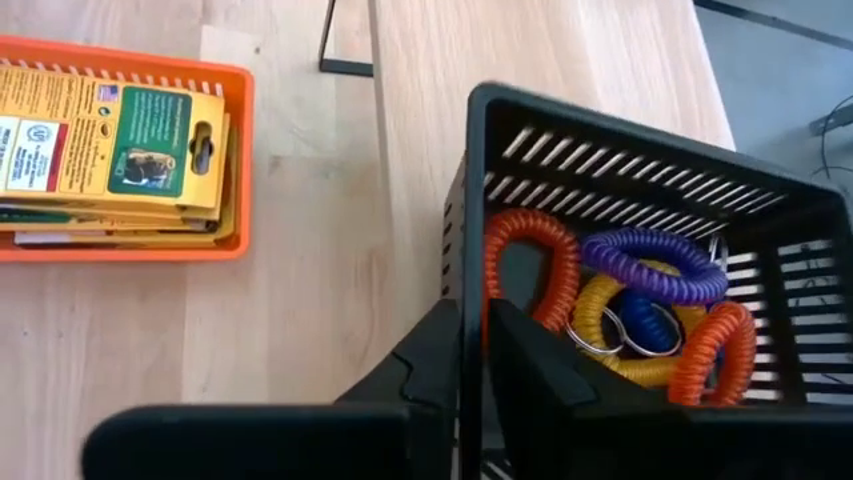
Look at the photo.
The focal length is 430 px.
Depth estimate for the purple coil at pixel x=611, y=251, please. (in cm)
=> 16.8cm
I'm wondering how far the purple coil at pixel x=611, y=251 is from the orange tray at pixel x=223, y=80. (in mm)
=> 224mm
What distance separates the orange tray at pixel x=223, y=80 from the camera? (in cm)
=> 24.3cm
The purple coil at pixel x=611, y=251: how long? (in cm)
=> 5.3cm
